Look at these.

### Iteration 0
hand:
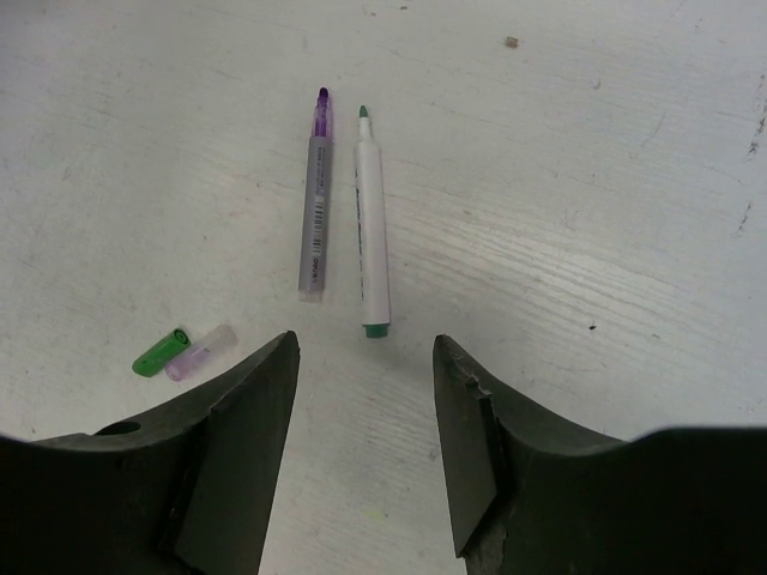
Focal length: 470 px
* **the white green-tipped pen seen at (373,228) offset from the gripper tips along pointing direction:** 88 mm

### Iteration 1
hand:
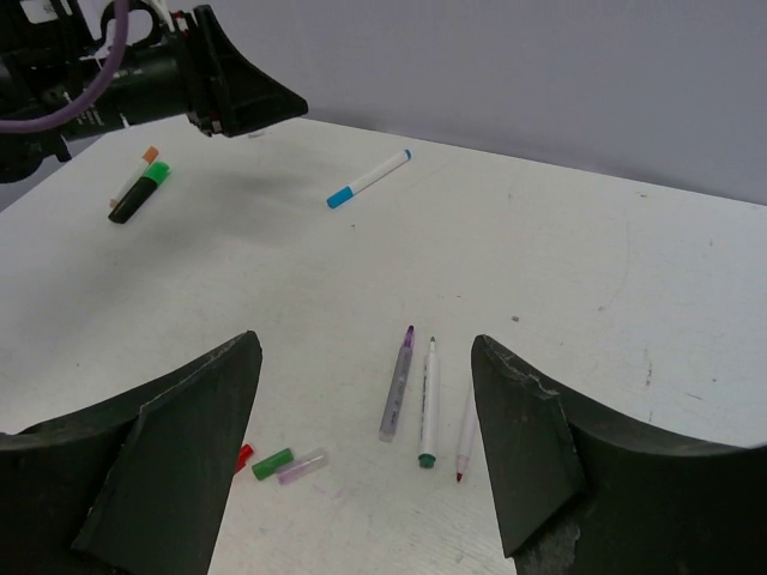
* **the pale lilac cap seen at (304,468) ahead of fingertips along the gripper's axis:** 41 mm
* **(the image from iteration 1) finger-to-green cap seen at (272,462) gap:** 251 mm

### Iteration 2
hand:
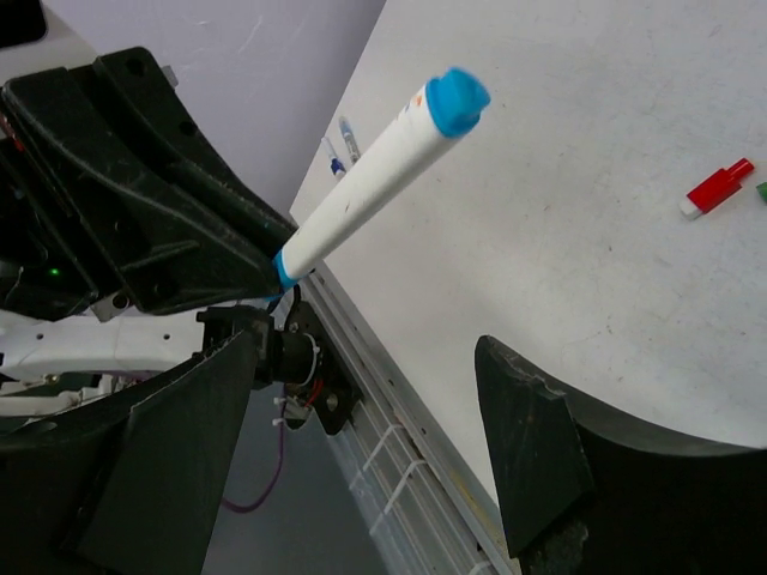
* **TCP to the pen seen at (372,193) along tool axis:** 7 mm
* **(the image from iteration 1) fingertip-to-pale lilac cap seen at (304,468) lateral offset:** 55 mm left
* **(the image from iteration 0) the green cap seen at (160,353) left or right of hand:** Left
